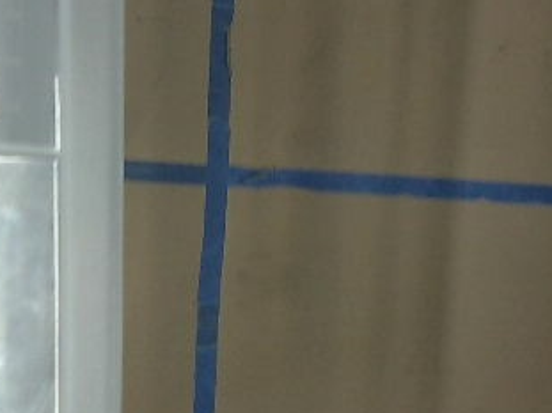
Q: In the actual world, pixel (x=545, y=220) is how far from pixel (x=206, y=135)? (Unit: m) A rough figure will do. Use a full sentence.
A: The actual distance between pixel (x=545, y=220) and pixel (x=206, y=135) is close to 0.16 meters.
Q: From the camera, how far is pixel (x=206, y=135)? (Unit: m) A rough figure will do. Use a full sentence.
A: Relative to the camera, pixel (x=206, y=135) sits at a depth of 0.38 meters.
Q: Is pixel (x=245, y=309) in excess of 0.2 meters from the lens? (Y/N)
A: Y.
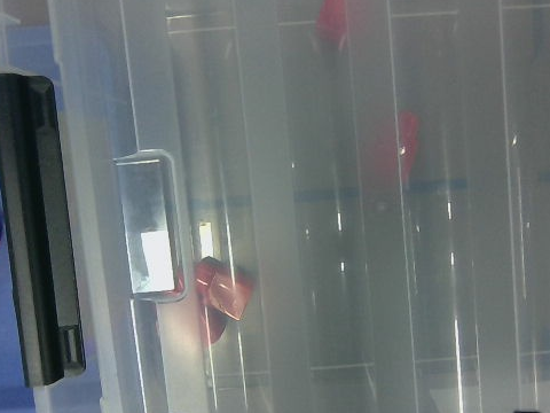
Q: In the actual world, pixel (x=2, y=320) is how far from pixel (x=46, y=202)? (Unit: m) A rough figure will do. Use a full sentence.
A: The actual distance between pixel (x=2, y=320) and pixel (x=46, y=202) is close to 0.23 meters.
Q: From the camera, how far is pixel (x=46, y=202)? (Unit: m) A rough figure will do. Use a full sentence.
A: Relative to the camera, pixel (x=46, y=202) sits at a depth of 0.32 meters.
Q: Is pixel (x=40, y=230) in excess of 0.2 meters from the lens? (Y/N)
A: Y.
